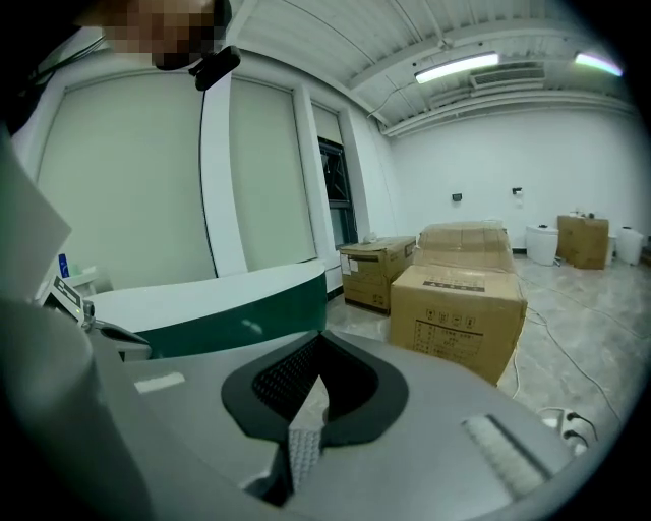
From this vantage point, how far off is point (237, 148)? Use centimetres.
104.0
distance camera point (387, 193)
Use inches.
89.8
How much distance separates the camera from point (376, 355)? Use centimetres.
7.3
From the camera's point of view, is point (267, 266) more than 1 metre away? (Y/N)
Y.
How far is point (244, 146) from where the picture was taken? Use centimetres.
107.7
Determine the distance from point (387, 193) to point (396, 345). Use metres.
2.301
